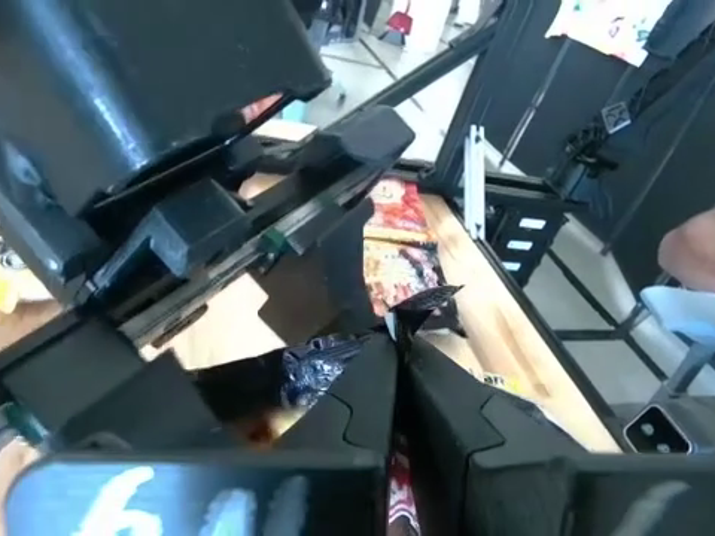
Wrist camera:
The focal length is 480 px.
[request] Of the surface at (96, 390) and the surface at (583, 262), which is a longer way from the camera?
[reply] The surface at (583, 262).
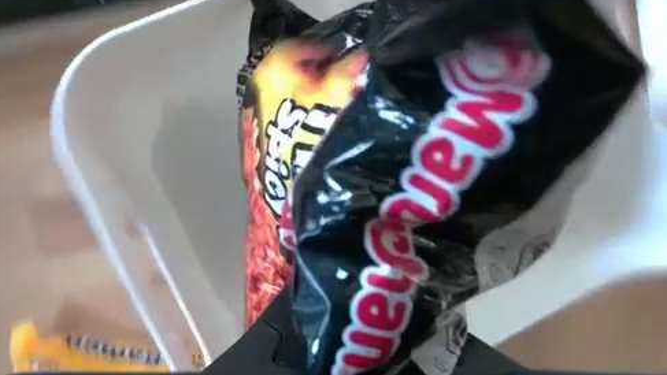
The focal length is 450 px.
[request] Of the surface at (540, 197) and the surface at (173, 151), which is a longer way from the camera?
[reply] The surface at (173, 151).
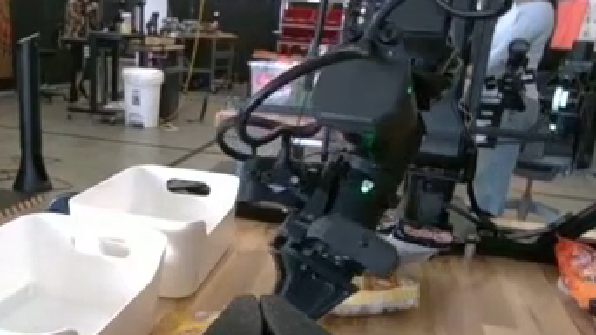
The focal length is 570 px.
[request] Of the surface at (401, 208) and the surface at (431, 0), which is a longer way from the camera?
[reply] The surface at (401, 208).
